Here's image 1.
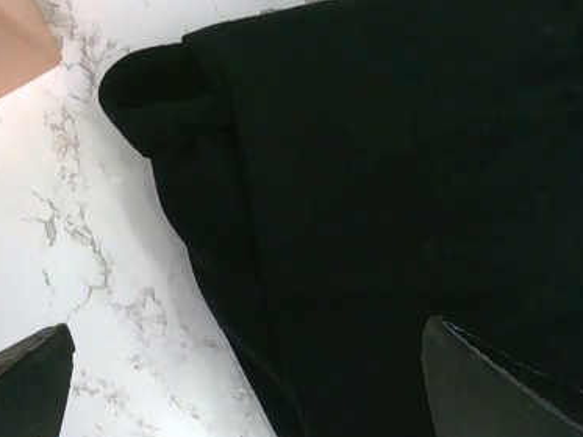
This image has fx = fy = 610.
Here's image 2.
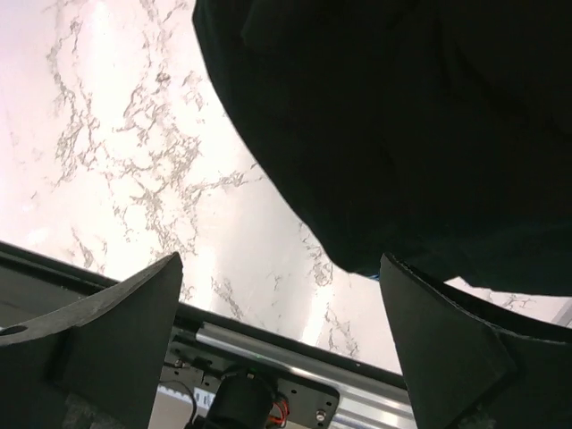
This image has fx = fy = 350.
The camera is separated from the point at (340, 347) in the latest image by 35.4 centimeters.
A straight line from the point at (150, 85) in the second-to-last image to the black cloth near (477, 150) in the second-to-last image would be 12.1 centimeters long.
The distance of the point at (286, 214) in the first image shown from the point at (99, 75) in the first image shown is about 11.1 centimeters.
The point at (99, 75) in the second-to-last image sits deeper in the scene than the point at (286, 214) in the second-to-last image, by 4.2 centimeters.
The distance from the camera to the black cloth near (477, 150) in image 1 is 22.6 centimeters.
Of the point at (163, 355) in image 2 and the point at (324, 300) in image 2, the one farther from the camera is the point at (324, 300) in image 2.
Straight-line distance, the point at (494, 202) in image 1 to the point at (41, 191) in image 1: 18.8 centimeters.
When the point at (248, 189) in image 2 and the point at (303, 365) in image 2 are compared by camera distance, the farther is the point at (303, 365) in image 2.
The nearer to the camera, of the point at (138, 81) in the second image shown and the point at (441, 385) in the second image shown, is the point at (441, 385) in the second image shown.
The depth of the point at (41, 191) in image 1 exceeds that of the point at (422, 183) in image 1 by 4.0 centimeters.
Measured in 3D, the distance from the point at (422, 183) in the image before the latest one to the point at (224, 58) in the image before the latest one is 8.4 centimeters.
